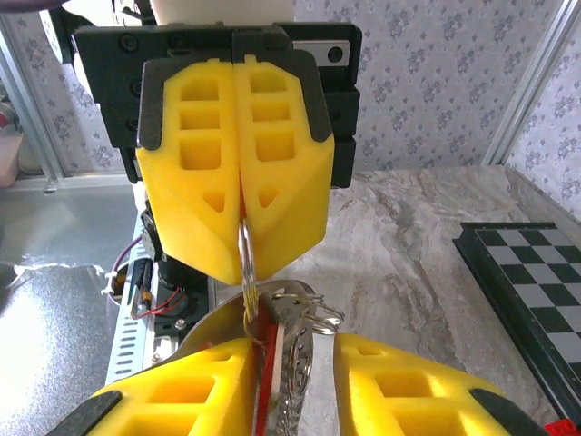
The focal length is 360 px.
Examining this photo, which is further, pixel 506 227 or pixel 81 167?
pixel 81 167

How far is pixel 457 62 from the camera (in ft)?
2.417

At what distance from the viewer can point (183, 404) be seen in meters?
0.061

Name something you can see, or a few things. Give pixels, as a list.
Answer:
- keyring (243,262)
- keys (292,368)

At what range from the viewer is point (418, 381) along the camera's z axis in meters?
0.071

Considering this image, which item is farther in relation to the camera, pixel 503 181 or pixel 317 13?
pixel 503 181

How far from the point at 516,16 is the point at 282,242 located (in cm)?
86.3

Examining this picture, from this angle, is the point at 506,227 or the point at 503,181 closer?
the point at 506,227

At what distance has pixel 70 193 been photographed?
0.665 meters

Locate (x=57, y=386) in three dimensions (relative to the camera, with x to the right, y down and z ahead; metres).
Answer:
(-0.267, 0.191, 0.400)

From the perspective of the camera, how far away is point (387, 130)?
80.9cm

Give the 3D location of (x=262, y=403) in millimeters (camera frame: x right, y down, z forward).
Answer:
(-7, 45, 86)

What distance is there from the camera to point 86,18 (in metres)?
0.341

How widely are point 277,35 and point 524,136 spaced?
0.932 m

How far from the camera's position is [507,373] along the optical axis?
0.447 meters

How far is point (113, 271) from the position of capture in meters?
0.520

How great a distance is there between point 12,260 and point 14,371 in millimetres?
196

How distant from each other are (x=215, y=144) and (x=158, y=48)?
0.179 ft
